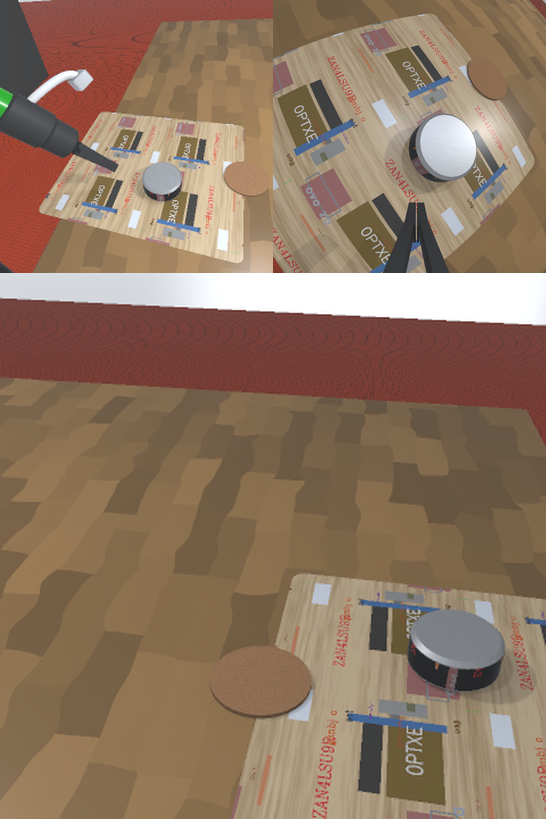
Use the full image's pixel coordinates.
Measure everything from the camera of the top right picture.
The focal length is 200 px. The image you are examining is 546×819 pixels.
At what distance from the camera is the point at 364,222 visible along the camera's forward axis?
214mm

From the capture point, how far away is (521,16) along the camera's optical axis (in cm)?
50.6

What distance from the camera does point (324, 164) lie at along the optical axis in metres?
0.22

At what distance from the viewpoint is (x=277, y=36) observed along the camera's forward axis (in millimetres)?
241

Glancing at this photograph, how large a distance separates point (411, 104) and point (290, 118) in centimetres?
16.3

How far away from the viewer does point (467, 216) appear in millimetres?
254

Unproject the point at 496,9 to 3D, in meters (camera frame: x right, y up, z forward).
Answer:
(0.246, 0.364, 0.456)

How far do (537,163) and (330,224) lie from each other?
14.06 inches

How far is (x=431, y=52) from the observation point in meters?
0.32

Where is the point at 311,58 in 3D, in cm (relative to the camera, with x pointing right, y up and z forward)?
(-14.2, 11.0, 25.0)

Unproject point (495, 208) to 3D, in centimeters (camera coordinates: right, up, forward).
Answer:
(12.9, -10.9, 27.1)

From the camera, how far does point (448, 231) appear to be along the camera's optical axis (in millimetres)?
240

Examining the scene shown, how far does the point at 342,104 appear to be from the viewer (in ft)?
0.81

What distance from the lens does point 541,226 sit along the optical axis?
29.0cm

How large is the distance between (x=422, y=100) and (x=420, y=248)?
20.1 cm

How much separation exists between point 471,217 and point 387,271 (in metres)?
0.20
